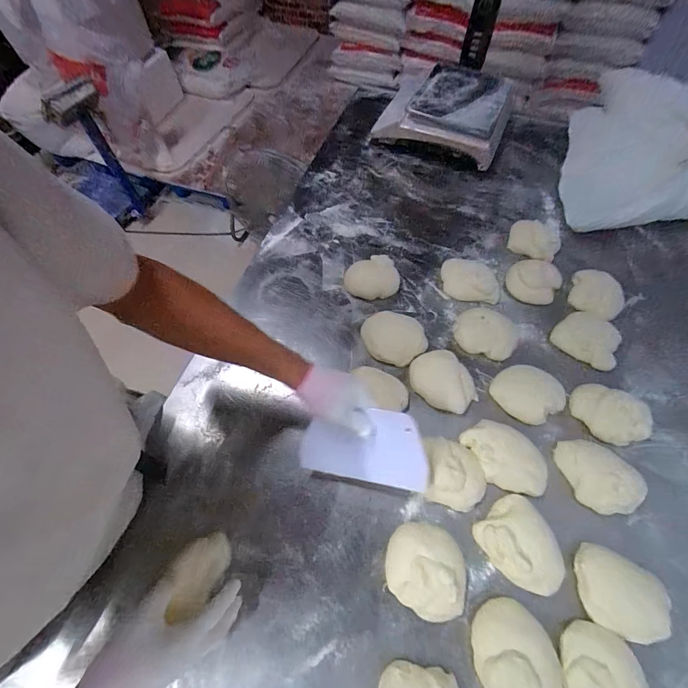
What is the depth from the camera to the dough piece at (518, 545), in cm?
48.7
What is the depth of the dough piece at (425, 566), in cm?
47.0
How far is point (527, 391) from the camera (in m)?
0.58
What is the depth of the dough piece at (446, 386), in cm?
59.1
